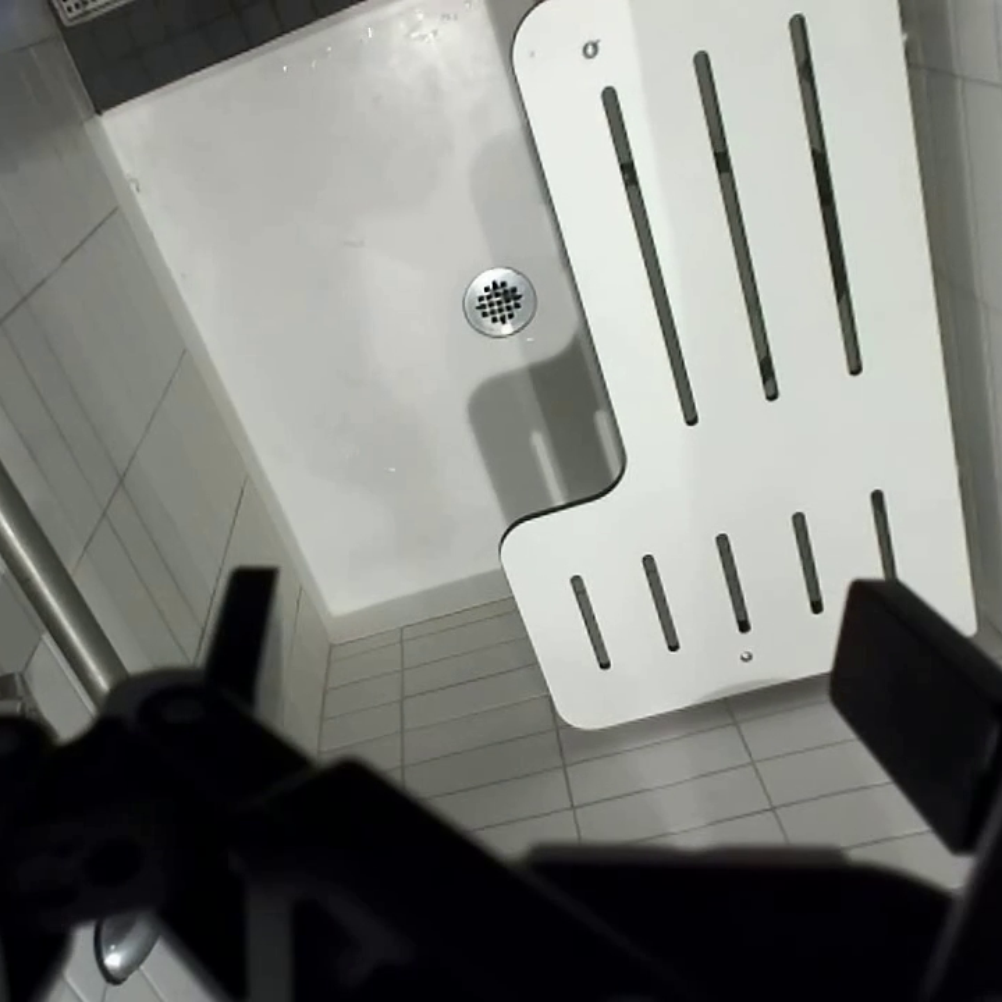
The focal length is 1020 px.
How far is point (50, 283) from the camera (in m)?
1.169
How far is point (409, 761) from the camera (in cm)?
151.8
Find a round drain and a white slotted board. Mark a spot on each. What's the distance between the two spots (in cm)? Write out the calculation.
Round drain: at (500, 294), depth ≈ 161.6 cm
White slotted board: at (791, 454), depth ≈ 119.6 cm
Offset across the image ≈ 39.7 cm
Depth offset = 161.6 − 119.6 = 42.0 cm
Total distance = √(offset across the image² + depth offset²) = √(39.7² + 42.0²) = 57.8 cm
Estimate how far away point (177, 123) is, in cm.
150.6
